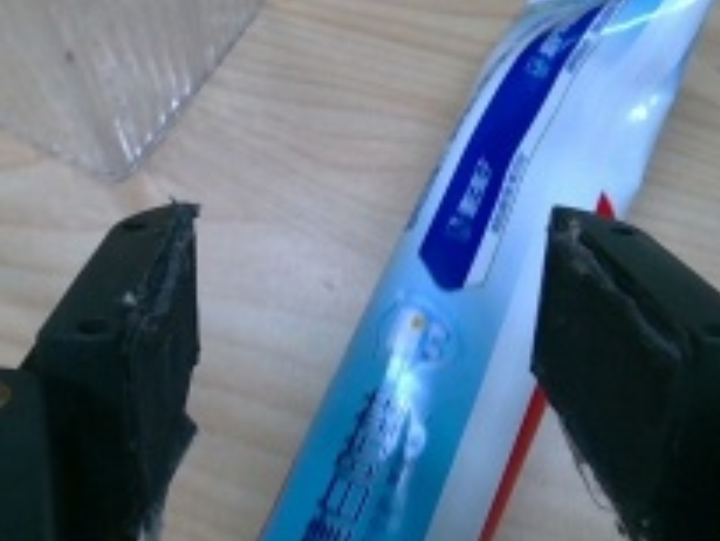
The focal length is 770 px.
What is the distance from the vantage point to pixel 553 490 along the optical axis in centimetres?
16.9

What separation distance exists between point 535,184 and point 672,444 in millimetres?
98

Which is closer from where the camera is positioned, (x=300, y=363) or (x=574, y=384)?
(x=574, y=384)

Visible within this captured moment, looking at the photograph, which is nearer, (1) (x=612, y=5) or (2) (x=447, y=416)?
(2) (x=447, y=416)

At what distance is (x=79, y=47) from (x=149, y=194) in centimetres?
5.4

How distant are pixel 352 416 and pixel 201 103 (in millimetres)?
108

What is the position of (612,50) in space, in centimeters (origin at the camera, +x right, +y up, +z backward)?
(5.8, 5.1, -17.9)

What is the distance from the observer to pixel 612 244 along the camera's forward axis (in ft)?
0.298

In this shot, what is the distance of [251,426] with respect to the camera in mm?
171

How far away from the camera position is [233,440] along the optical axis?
170 mm

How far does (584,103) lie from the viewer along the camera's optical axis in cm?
17.6

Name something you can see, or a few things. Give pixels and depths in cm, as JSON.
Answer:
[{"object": "toothpaste tube", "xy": [496, 346], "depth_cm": 14.7}]

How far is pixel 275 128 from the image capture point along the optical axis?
0.205 metres

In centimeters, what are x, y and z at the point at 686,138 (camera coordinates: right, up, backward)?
(8.7, 3.6, -21.0)

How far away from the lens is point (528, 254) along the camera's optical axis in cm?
15.9

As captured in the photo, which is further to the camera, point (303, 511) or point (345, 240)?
point (345, 240)

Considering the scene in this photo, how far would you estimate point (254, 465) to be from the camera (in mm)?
168

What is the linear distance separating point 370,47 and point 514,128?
66 millimetres
